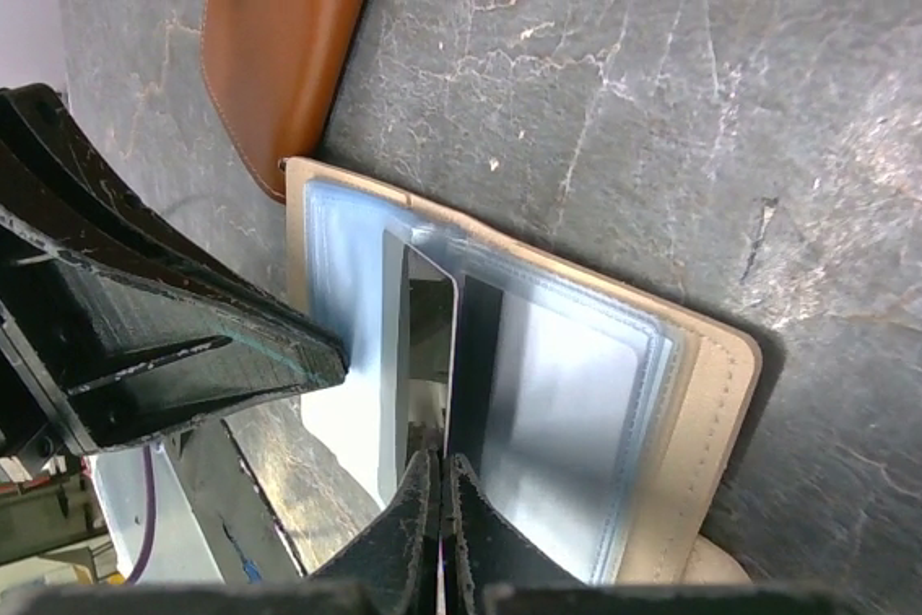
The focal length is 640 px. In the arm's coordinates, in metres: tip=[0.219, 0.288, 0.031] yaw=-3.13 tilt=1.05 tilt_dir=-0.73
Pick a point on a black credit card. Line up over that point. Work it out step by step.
Black credit card: pixel (478, 348)
Spot straight below the gripper: (492, 451)
Error right in the picture ~ -0.005 m
Error up in the picture ~ 0.025 m
Picture right, in the arm's axes = (cos(yaw), sin(yaw)) = (cos(-3.13), sin(-3.13)) = (-1.000, -0.012)
Picture up, in the arm's axes = (-sin(yaw), cos(yaw)) = (0.012, -1.000)
Move = error right * picture right + error up * picture up = -0.005 * (-1.000, -0.012) + 0.025 * (0.012, -1.000) = (0.005, -0.025) m
Target = tip + move = (0.219, 0.288) + (0.005, -0.025) = (0.224, 0.263) m
Distance to move = sqrt(0.005**2 + (-0.025)**2) = 0.025 m
Lined up to begin with (within 0.02 m)? 0.025 >= 0.02, so no
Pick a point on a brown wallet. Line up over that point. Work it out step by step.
Brown wallet: pixel (275, 80)
Spot straight below the gripper: (492, 451)
Error right in the picture ~ -0.088 m
Error up in the picture ~ 0.098 m
Picture right, in the arm's axes = (cos(yaw), sin(yaw)) = (cos(-3.13), sin(-3.13)) = (-1.000, -0.012)
Picture up, in the arm's axes = (-sin(yaw), cos(yaw)) = (0.012, -1.000)
Move = error right * picture right + error up * picture up = -0.088 * (-1.000, -0.012) + 0.098 * (0.012, -1.000) = (0.089, -0.097) m
Target = tip + move = (0.219, 0.288) + (0.089, -0.097) = (0.308, 0.191) m
Distance to move = sqrt(0.089**2 + (-0.097)**2) = 0.132 m
Lined up to begin with (within 0.02 m)? 0.132 >= 0.02, so no
